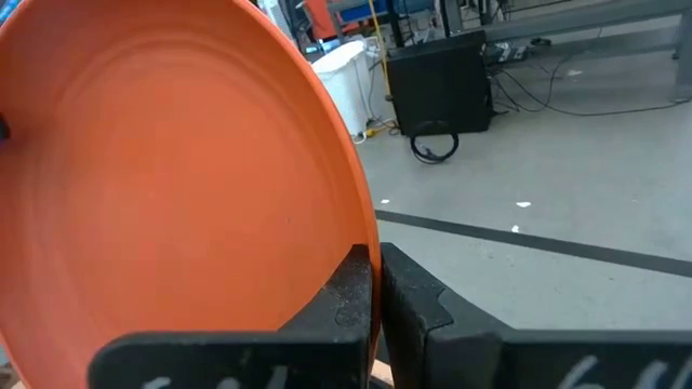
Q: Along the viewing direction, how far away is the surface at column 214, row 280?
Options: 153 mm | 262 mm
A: 153 mm
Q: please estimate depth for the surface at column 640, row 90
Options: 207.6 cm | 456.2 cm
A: 207.6 cm
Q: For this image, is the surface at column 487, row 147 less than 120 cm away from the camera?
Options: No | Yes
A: No
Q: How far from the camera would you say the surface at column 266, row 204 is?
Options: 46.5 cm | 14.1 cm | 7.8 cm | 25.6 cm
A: 14.1 cm
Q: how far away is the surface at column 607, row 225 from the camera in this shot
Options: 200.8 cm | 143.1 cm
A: 143.1 cm
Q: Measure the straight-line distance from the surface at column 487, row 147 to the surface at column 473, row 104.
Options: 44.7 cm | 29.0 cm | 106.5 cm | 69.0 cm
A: 29.0 cm
